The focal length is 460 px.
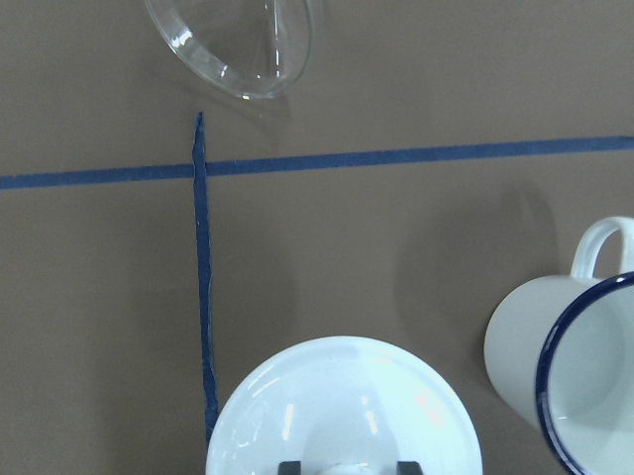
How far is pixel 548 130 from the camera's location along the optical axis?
315 mm

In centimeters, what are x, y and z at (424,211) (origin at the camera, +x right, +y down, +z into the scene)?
(7.3, -2.0, 31.5)

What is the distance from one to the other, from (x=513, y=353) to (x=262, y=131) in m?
0.213

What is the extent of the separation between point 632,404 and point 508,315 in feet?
0.304

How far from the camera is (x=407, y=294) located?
314 mm

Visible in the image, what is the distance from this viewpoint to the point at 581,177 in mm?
314

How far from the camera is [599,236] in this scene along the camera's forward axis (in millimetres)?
289

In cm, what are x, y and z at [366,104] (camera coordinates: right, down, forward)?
(3.3, -9.4, 31.8)

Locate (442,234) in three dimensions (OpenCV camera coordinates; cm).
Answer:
(8.5, -0.4, 31.4)

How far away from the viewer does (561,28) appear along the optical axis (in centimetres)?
31.7

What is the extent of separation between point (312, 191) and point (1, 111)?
226mm

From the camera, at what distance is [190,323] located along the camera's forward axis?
0.316 meters

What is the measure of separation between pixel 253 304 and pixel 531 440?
0.211 m

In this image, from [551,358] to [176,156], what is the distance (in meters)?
0.258

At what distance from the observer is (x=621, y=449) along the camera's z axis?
265 millimetres

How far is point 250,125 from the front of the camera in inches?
12.56

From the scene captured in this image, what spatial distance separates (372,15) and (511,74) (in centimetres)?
10.4

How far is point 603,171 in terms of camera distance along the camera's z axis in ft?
1.030
